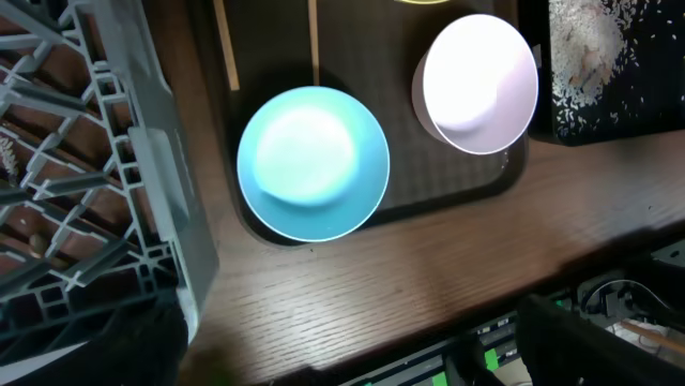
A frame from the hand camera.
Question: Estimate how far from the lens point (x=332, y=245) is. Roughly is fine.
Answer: 330 mm.

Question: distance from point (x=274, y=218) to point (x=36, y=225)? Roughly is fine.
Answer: 178 mm.

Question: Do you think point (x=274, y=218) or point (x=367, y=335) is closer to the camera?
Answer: Point (x=274, y=218).

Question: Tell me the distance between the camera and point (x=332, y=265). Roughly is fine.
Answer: 333 mm.

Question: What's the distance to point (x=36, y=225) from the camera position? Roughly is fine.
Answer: 261 mm.

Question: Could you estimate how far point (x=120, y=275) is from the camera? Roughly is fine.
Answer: 273 mm.

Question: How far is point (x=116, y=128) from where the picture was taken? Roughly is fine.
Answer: 265 mm.

